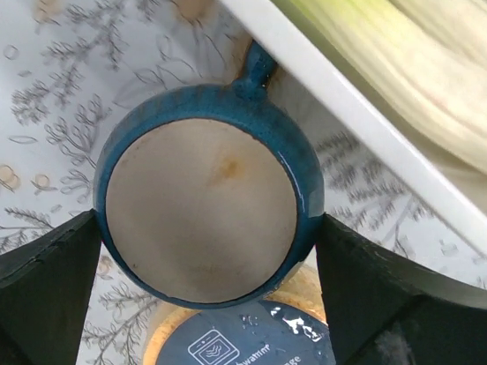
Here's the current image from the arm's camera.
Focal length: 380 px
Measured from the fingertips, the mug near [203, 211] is 3.2 cm away.
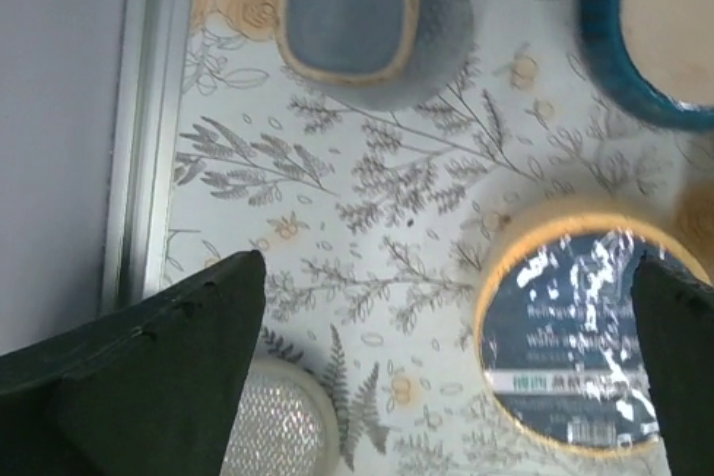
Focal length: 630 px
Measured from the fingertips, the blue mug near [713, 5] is 12.5 cm away.
